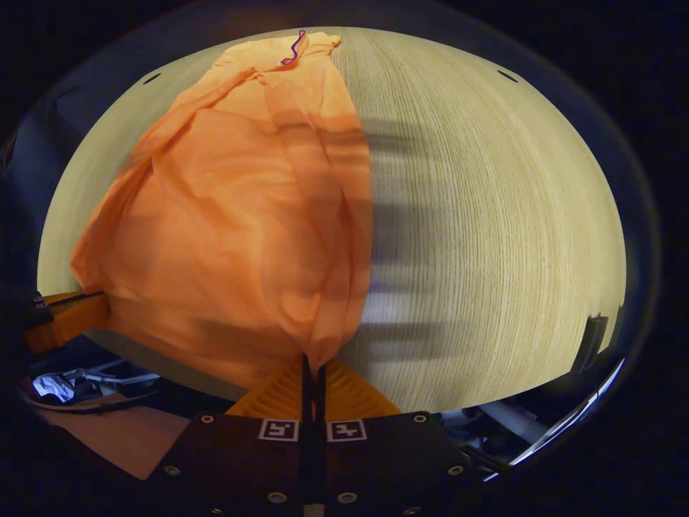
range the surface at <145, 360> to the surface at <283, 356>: 5.8 inches
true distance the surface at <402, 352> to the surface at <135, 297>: 8.4 inches
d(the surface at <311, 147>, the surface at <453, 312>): 6.2 inches
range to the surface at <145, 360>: 5.2 inches
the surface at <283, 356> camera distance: 5.1 inches
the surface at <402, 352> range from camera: 5.4 inches
